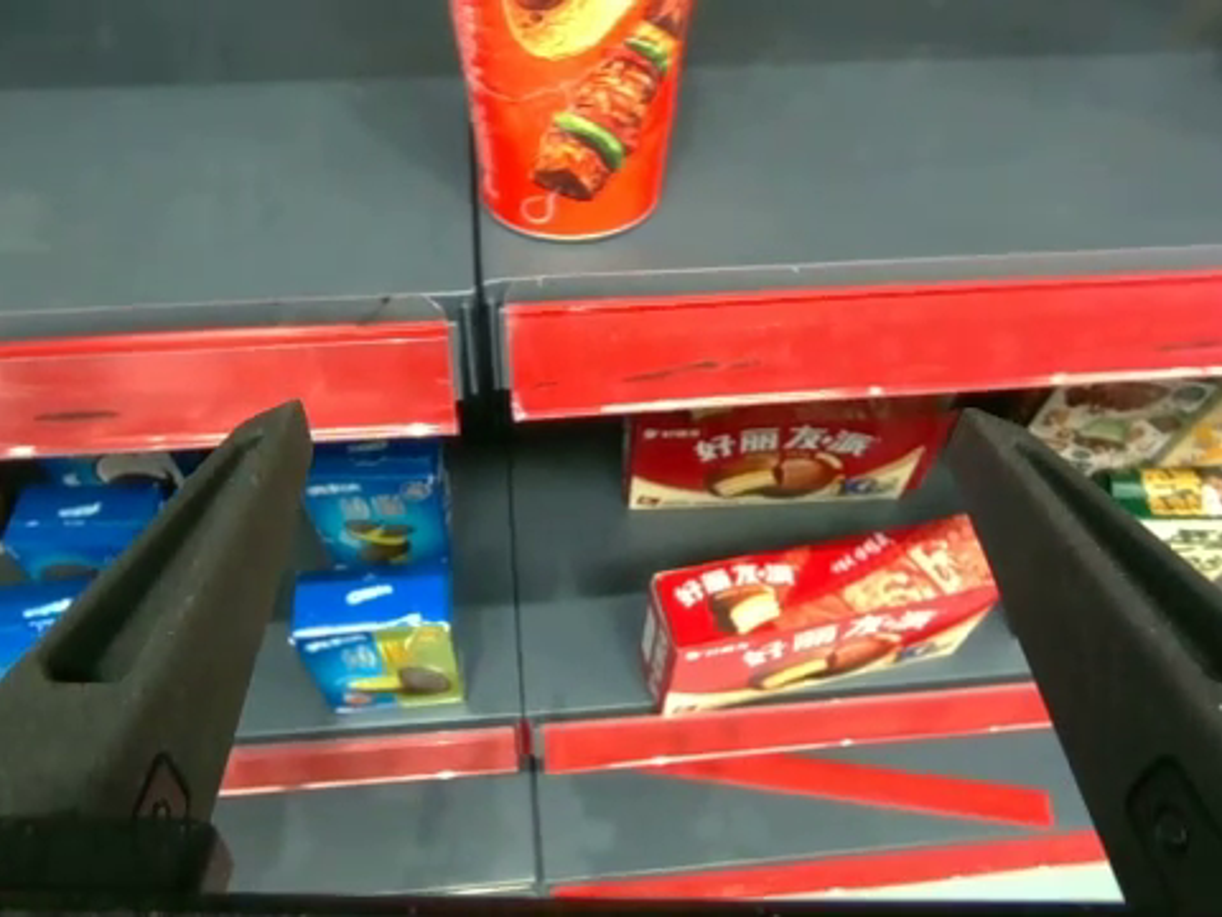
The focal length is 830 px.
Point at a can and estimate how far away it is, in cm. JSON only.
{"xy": [571, 62], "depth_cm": 24.0}
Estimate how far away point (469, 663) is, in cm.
65.2
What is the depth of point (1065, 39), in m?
0.38
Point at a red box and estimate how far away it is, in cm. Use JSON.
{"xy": [775, 622], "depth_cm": 54.5}
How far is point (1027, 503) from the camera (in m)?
0.11
